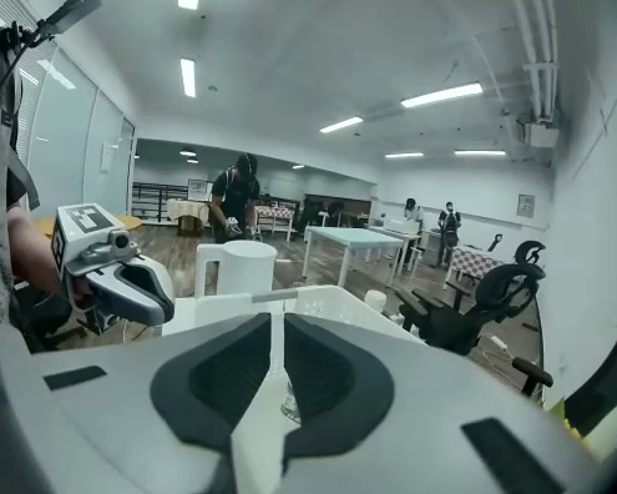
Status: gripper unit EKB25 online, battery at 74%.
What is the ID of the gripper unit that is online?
It is EKB25.

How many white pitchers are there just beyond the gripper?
There is one white pitcher.

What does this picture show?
A wide-angle view from a gripper in a bright room with tables, office chairs and people, with a white pitcher and a white bin just ahead.

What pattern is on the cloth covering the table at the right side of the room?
Checkered

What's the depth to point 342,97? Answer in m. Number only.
3.60

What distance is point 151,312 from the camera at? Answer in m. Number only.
0.14

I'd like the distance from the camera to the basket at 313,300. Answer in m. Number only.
0.34

